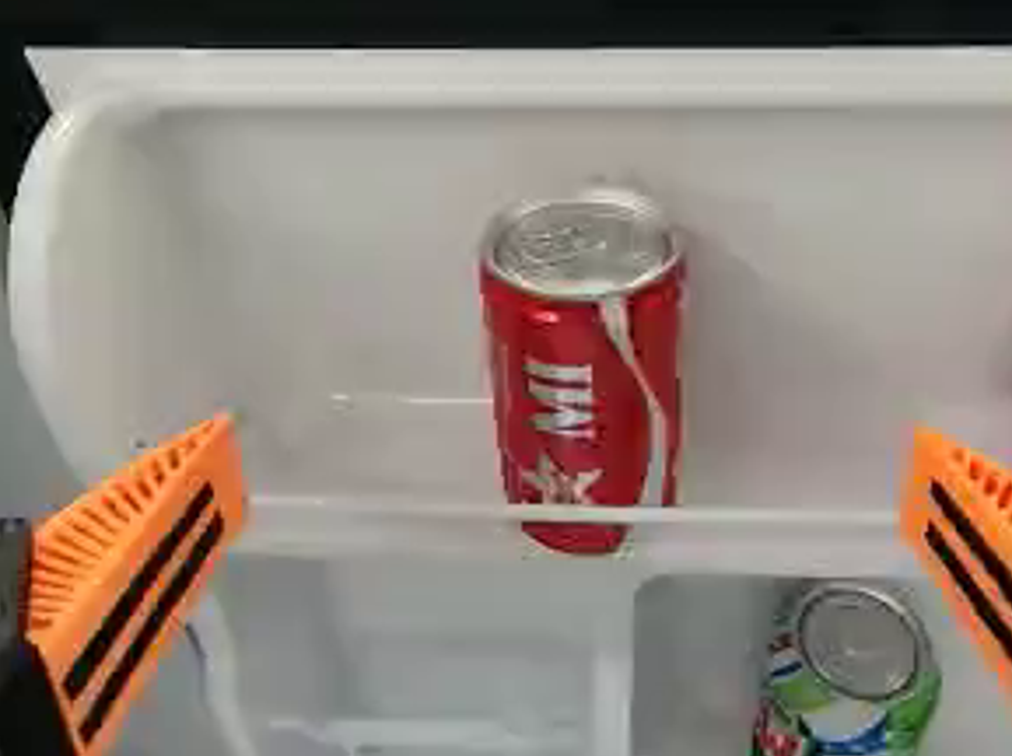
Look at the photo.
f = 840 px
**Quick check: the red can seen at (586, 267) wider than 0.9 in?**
yes

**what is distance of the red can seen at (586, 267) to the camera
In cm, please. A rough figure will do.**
22 cm

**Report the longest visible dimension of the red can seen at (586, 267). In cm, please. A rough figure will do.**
9 cm

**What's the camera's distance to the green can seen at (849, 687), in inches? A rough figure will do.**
12 in

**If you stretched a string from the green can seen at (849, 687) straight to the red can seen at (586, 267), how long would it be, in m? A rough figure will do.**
0.21 m

